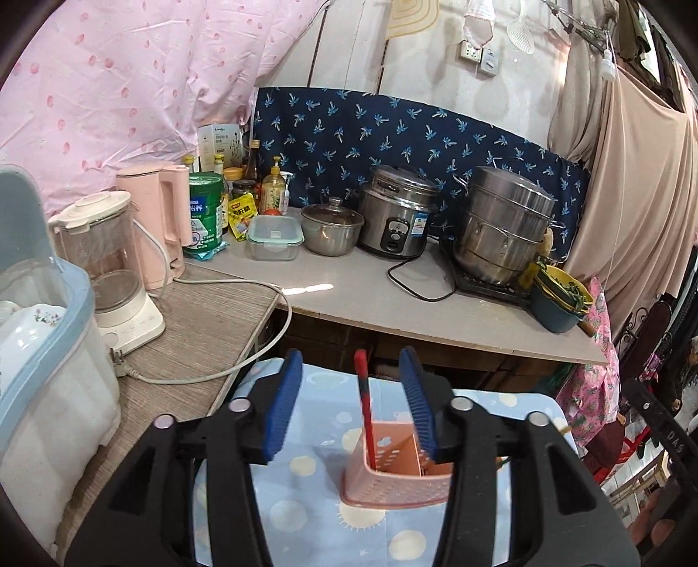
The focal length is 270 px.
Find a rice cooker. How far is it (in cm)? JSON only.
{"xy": [395, 214], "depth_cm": 74.0}
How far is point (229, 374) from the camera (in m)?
0.339
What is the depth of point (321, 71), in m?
0.840
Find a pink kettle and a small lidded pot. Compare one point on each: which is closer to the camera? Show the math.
Pink kettle: pixel (157, 223), depth ~ 39.4 cm
Small lidded pot: pixel (332, 227), depth ~ 71.6 cm
Depths: 39.4 < 71.6
Closer to the camera: pink kettle
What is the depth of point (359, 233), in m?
0.795
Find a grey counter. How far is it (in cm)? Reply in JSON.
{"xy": [393, 297], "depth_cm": 65.0}
